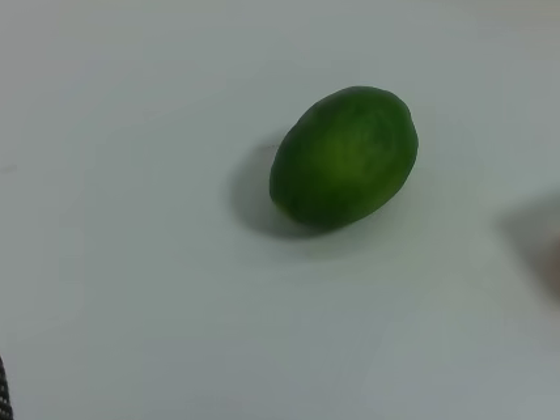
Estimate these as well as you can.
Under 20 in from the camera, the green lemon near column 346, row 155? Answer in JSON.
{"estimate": true}

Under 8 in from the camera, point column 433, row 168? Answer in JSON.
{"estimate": false}

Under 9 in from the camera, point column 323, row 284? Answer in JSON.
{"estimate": false}

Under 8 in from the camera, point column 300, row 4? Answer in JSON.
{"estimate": false}

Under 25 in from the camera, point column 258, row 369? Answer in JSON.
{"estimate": true}

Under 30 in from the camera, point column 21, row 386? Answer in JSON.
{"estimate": true}

